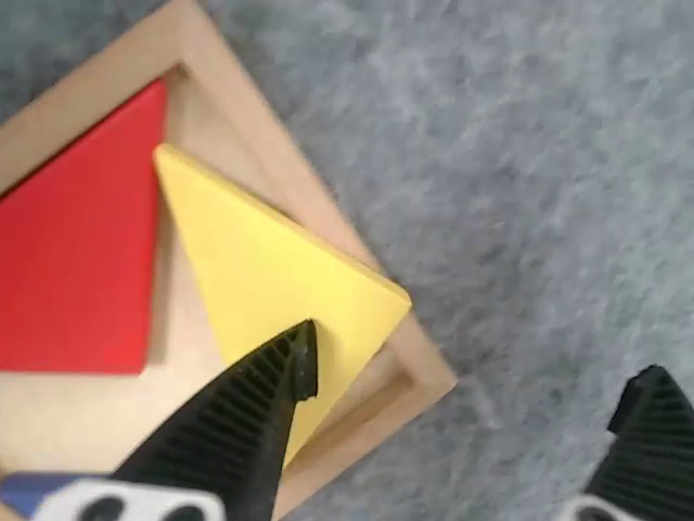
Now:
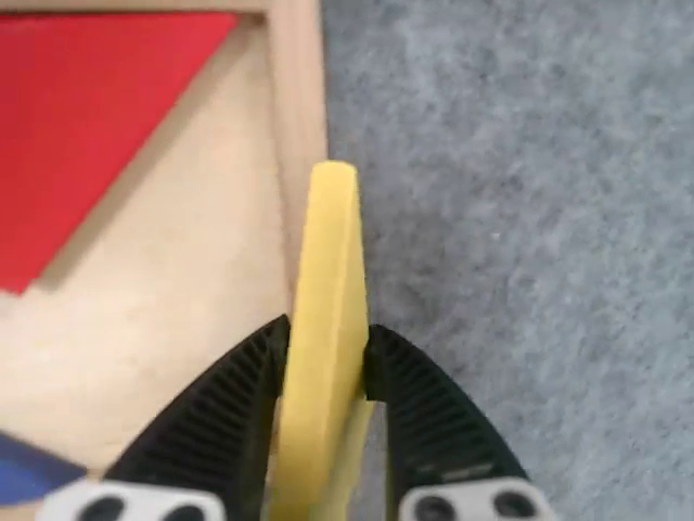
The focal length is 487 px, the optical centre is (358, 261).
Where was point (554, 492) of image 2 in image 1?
hidden
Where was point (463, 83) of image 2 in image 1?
[441, 92]
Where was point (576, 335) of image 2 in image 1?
[604, 302]
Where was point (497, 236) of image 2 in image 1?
[504, 224]
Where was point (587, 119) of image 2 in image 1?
[570, 98]
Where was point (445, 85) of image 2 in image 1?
[424, 98]
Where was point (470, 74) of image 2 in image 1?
[446, 83]
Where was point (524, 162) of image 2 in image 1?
[516, 151]
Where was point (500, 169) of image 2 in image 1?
[494, 162]
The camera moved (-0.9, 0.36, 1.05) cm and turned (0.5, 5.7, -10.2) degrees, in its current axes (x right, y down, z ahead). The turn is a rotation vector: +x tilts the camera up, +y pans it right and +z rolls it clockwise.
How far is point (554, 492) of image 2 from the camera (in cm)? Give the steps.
Match in image 1: hidden, so can't triangulate
Depth ~ 17.7 cm
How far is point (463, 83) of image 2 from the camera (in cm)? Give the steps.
Match in image 1: (441, 92)
Lens distortion: small
With the camera's turn undone = (441, 92) rotated by (-0.5, -5.7, 10.2) degrees = (419, 112)
Shift in x = 419 - 463 = -44 px
Pixels from centre = 419 - 358 = 61 px
Depth = (focal length * move right - pixels from centre * move ahead) / shift = (487 * (-0.9) - 61 * 1.05) / (-44) = (-438.3 - 64.05) / (-44) = -502.35 / (-44) = 11.4 cm
